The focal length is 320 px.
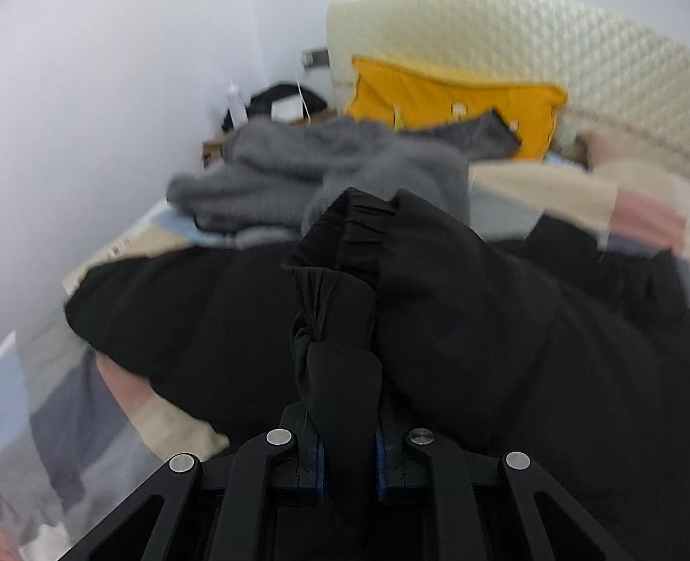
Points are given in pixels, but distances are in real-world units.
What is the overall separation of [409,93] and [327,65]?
20.45 inches

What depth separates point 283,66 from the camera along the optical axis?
3.777ft

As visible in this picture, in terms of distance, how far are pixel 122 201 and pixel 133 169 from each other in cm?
12.6

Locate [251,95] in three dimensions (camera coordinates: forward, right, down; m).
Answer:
(1.227, -0.425, -0.854)

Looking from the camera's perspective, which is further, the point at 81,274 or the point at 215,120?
the point at 215,120

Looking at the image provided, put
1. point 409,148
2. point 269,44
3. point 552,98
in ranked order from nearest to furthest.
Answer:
point 409,148 → point 552,98 → point 269,44

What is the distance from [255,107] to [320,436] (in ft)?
4.41

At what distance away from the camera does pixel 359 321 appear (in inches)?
4.04

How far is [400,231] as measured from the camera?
0.382ft

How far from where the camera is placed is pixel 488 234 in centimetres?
39.2

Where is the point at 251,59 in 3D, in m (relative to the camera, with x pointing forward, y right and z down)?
(1.142, -0.423, -1.014)

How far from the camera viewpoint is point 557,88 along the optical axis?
55.0 cm

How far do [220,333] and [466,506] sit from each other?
0.774ft

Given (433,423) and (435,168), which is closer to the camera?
(433,423)

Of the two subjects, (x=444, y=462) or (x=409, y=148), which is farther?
(x=409, y=148)

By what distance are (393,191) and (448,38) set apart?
736mm

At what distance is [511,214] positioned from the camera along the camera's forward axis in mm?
412

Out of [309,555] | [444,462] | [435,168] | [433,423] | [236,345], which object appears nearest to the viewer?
[444,462]

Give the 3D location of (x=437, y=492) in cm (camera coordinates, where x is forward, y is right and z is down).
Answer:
(5.5, 2.0, 4.6)

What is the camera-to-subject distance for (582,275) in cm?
22.8

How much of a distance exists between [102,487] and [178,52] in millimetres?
1338

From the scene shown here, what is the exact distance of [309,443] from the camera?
79 millimetres

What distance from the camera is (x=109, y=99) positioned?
71.9 cm
